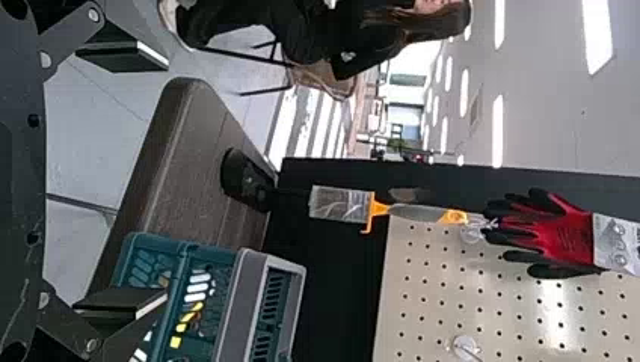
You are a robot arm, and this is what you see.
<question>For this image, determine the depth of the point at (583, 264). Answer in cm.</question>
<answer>The camera is separated from the point at (583, 264) by 44.9 cm.</answer>
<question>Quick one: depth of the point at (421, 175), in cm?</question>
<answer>From the lens, the point at (421, 175) is about 64.7 cm away.</answer>
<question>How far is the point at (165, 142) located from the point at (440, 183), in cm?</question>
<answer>The distance from the point at (165, 142) to the point at (440, 183) is 48.8 cm.</answer>
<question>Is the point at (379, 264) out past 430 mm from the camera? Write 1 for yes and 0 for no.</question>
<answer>1</answer>
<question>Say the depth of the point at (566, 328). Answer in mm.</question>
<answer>The z-distance from the camera to the point at (566, 328) is 496 mm.</answer>
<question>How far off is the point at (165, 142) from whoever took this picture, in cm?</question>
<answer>The camera sees the point at (165, 142) at a depth of 38.5 cm.</answer>
